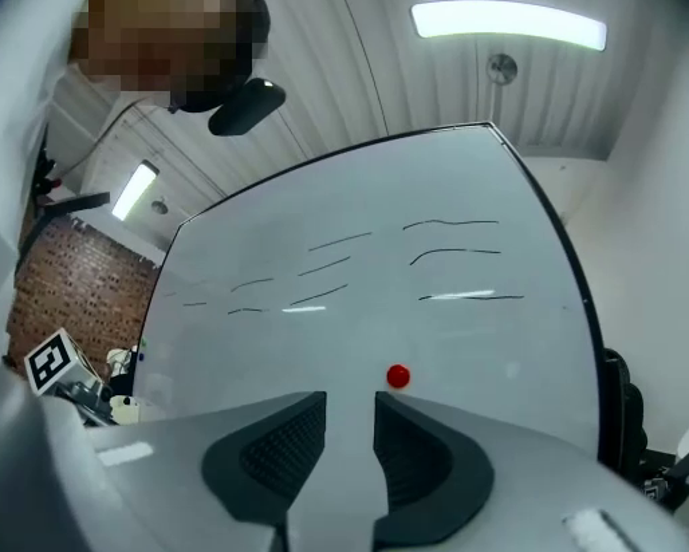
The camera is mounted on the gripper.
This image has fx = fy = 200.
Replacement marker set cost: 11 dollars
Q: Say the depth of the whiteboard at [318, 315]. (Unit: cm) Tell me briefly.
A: 29.7 cm, roughly.
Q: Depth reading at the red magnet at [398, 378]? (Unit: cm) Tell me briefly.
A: 21.4 cm.
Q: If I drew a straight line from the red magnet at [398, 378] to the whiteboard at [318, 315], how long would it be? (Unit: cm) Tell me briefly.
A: ~14.5 cm
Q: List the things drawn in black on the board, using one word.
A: Lines
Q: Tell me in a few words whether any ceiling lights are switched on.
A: Yes, they are on
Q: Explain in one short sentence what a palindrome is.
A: A palindrome is a word or phrase that reads the same forwards and backwards.
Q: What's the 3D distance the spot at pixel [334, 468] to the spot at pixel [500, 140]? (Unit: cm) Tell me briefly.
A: About 65.7 cm.
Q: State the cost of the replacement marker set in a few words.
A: 11 dollars
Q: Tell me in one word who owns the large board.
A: Unknown
